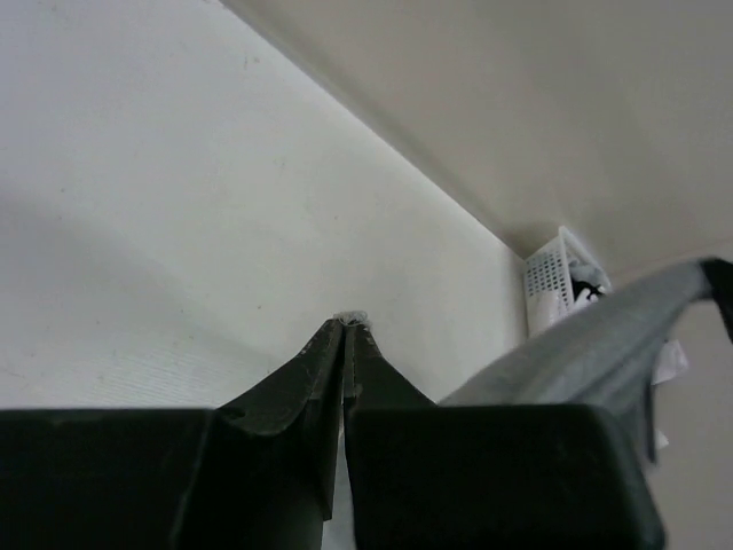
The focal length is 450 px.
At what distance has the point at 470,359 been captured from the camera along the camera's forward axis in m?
0.677

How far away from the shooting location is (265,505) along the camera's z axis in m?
0.050

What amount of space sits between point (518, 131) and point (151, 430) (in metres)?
0.753

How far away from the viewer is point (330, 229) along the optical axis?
553 millimetres

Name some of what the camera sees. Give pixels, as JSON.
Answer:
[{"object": "clothes", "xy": [596, 344]}]

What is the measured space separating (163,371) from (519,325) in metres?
0.654

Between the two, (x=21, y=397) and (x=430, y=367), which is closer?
(x=21, y=397)

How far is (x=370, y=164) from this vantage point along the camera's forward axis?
658 millimetres

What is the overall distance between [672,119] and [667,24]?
6.08 inches

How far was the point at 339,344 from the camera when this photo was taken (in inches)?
4.64

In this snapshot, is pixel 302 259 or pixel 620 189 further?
pixel 620 189

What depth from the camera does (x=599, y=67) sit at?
58.6 centimetres

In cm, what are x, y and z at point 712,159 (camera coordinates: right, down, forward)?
(55.3, -18.9, 68.8)

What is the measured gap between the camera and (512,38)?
570 mm

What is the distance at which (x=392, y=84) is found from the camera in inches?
25.65

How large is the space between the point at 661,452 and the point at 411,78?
0.765 meters

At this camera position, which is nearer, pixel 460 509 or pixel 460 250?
pixel 460 509

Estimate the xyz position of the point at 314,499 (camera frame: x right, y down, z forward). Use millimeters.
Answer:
(-7, 34, 69)
